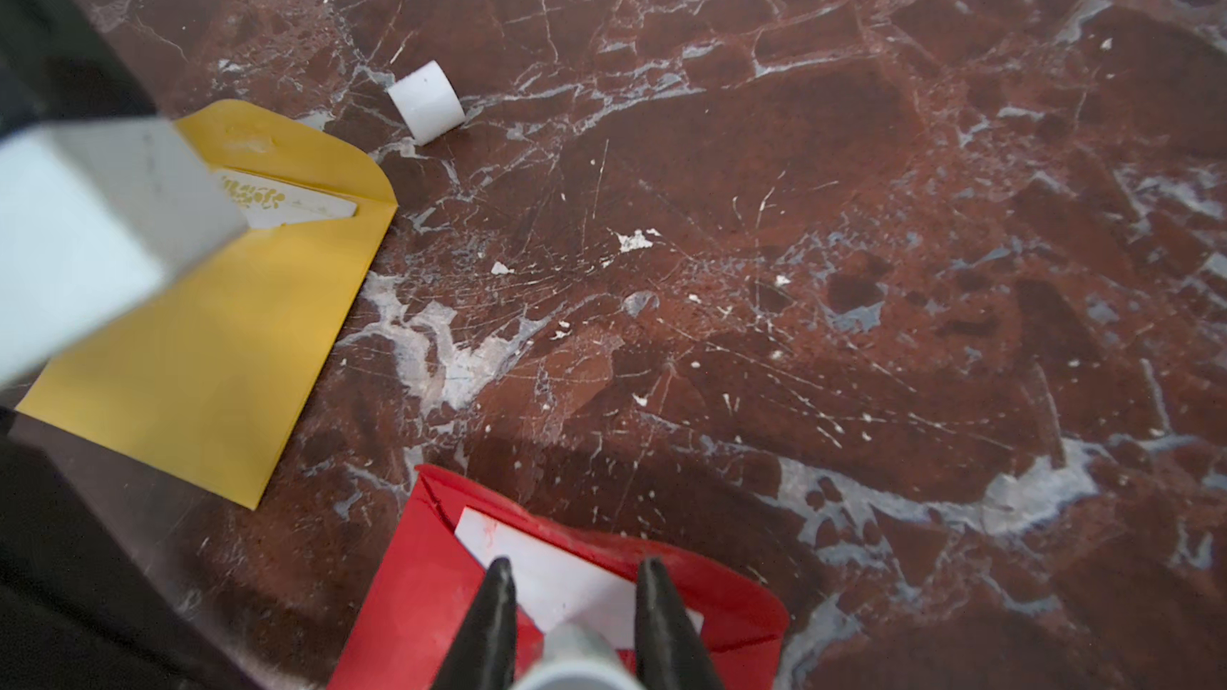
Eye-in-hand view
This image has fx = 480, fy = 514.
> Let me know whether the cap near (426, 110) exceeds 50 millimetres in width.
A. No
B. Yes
A.
